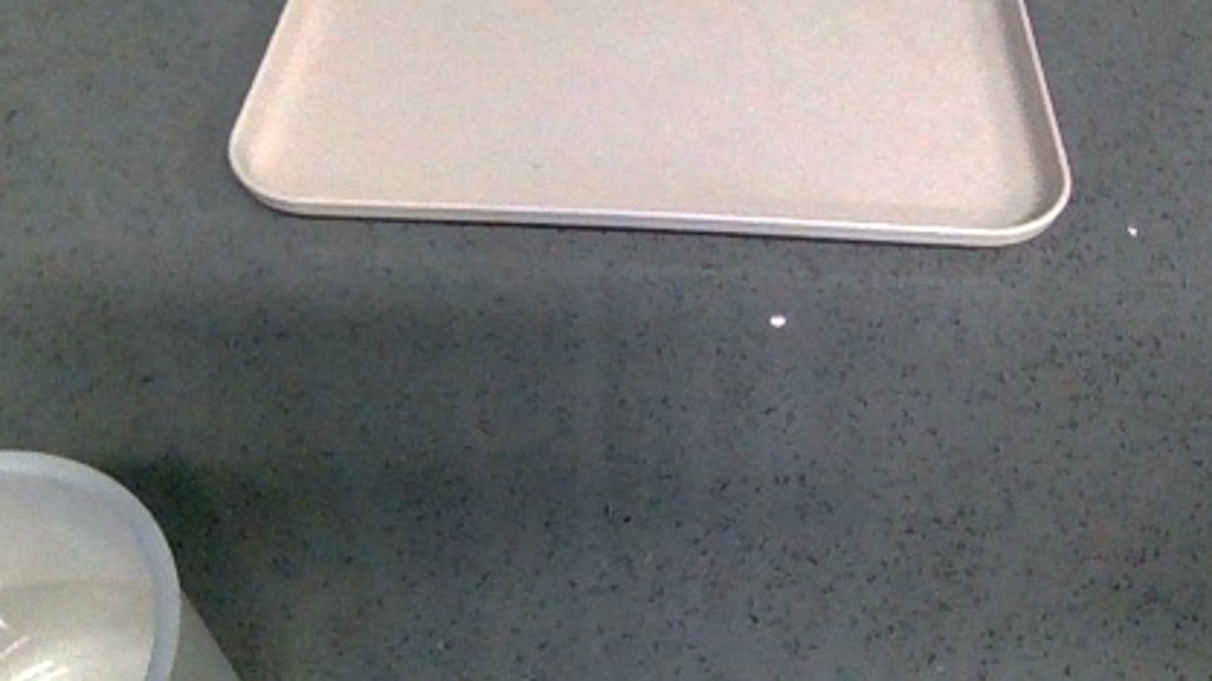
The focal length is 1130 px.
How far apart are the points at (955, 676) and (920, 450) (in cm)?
7.3
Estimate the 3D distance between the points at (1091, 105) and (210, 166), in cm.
34.9
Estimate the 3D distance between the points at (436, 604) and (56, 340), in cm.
16.9
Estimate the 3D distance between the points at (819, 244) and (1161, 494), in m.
0.140
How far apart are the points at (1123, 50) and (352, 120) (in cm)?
32.8
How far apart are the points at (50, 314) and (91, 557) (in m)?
0.181
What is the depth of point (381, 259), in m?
0.404
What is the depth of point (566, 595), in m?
0.323
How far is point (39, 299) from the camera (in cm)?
39.0
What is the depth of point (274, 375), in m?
0.369
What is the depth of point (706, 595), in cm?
32.2
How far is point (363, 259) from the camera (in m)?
0.404
